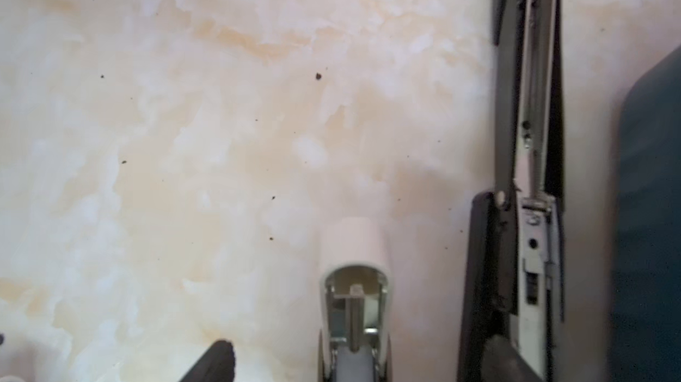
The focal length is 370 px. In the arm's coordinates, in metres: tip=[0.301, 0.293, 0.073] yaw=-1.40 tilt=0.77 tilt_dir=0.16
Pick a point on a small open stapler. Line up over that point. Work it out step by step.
Small open stapler: pixel (354, 305)
Where the gripper would land: (352, 340)
Offset right in the image ~ 0.000 m
Offset up in the image ~ 0.012 m
Image right, in the arm's axes = (cos(yaw), sin(yaw)) = (cos(-1.40), sin(-1.40)) = (0.170, -0.985)
Image up, in the arm's axes = (-sin(yaw), cos(yaw)) = (0.985, 0.170)
Move = offset right * image right + offset up * image up = 0.000 * (0.170, -0.985) + 0.012 * (0.985, 0.170) = (0.012, 0.002) m
Target = tip + move = (0.301, 0.293) + (0.012, 0.002) = (0.313, 0.295) m
Distance to move = sqrt(0.012**2 + 0.002**2) = 0.012 m
Lined up to begin with (within 0.02 m)? 0.012 < 0.02, so yes
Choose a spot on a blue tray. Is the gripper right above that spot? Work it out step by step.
Blue tray: pixel (674, 248)
Where the gripper would land: (352, 340)
Offset right in the image ~ 0.104 m
Offset up in the image ~ 0.027 m
Image right, in the arm's axes = (cos(yaw), sin(yaw)) = (cos(-1.40), sin(-1.40)) = (0.170, -0.985)
Image up, in the arm's axes = (-sin(yaw), cos(yaw)) = (0.985, 0.170)
Move = offset right * image right + offset up * image up = 0.104 * (0.170, -0.985) + 0.027 * (0.985, 0.170) = (0.044, -0.098) m
Target = tip + move = (0.301, 0.293) + (0.044, -0.098) = (0.345, 0.195) m
Distance to move = sqrt(0.044**2 + (-0.098)**2) = 0.107 m
Lined up (within 0.02 m)? 0.107 >= 0.02, so no
